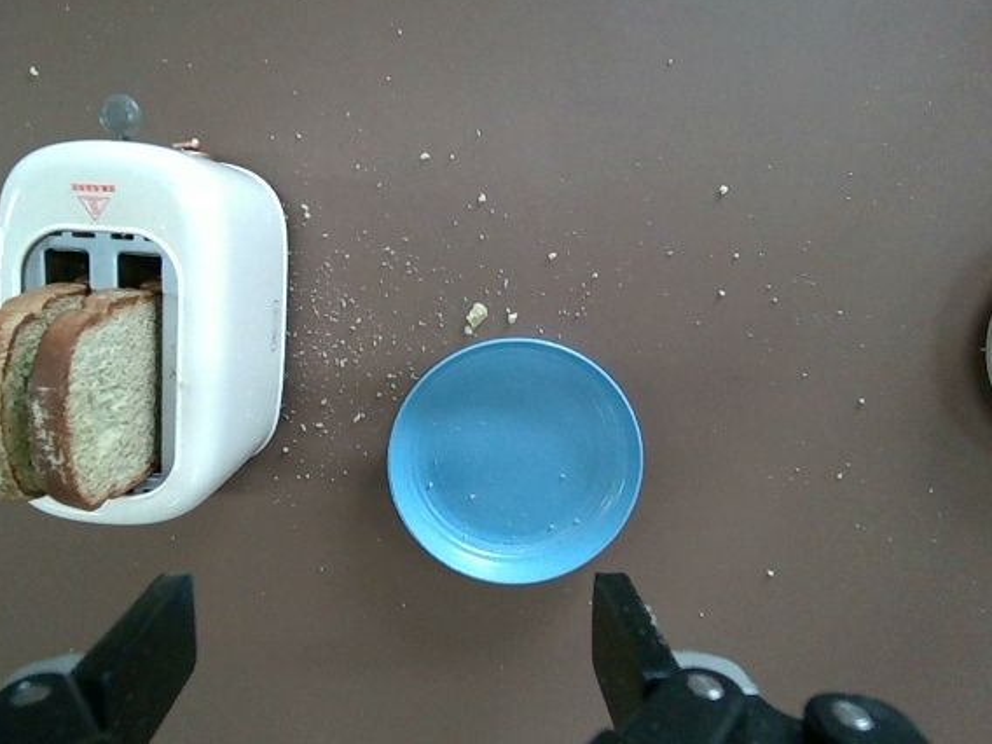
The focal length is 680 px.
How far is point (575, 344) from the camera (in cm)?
53.5
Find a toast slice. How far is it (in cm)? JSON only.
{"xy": [4, 341], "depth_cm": 31.2}
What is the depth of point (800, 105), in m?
0.509
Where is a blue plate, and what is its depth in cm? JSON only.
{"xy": [516, 442], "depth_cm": 54.0}
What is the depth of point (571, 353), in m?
0.509
